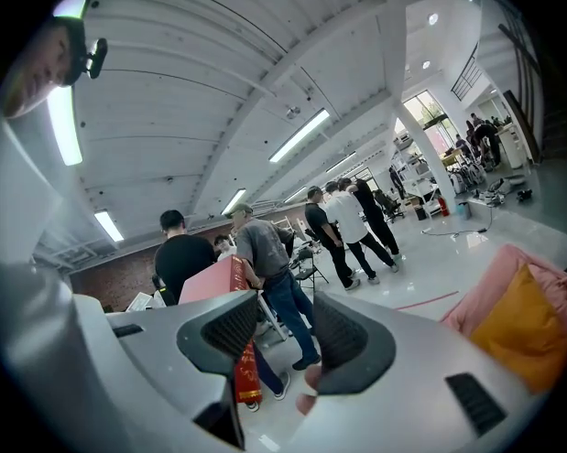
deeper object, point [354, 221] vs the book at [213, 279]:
point [354, 221]
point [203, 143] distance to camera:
165.1 cm
